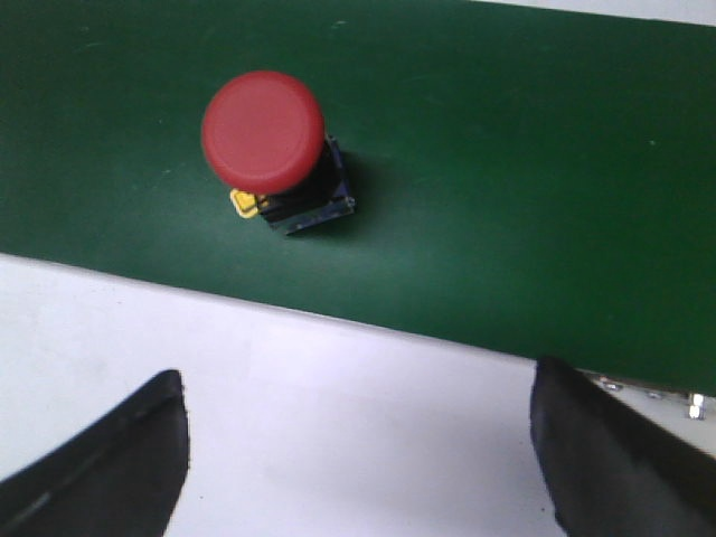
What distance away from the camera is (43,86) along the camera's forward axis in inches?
10.37

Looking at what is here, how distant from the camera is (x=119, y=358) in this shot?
31.1 centimetres

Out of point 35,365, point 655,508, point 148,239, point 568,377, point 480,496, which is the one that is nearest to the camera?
point 655,508

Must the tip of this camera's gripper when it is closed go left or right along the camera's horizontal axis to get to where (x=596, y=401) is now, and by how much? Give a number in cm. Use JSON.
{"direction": "right", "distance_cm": 3.7}

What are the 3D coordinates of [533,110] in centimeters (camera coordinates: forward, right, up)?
(23.4, 7.5, 6.1)

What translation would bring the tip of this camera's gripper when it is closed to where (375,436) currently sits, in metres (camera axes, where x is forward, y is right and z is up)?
(0.172, 0.008, -0.063)

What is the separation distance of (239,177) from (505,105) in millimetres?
126

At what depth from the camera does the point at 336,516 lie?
285 millimetres

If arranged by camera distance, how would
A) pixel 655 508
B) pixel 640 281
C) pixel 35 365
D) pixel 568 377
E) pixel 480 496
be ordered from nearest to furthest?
pixel 655 508
pixel 568 377
pixel 640 281
pixel 480 496
pixel 35 365

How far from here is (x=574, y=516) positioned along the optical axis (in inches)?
3.86

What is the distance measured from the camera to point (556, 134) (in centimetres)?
23.1

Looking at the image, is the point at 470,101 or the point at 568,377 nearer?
the point at 568,377

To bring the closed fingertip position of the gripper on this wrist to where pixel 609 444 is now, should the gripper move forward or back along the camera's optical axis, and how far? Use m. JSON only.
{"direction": "back", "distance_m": 0.032}

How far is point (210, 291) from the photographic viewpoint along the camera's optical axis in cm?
23.9

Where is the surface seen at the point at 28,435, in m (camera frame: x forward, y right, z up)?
(0.311, -0.182, -0.101)

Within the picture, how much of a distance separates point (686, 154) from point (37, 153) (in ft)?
0.93

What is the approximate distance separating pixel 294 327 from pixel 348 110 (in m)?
0.12

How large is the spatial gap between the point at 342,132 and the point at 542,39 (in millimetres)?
94

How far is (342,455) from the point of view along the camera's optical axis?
0.948 ft

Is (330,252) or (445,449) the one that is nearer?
(330,252)

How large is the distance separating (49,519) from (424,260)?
0.18m

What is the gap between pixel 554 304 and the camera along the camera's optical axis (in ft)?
0.72

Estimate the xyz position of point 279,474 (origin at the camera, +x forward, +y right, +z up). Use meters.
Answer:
(0.292, -0.040, -0.116)

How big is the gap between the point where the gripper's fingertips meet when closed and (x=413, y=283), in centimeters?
11.6

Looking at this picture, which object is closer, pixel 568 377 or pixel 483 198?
pixel 568 377

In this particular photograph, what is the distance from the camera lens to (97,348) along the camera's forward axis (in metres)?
0.31

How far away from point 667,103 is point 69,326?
32.1 cm
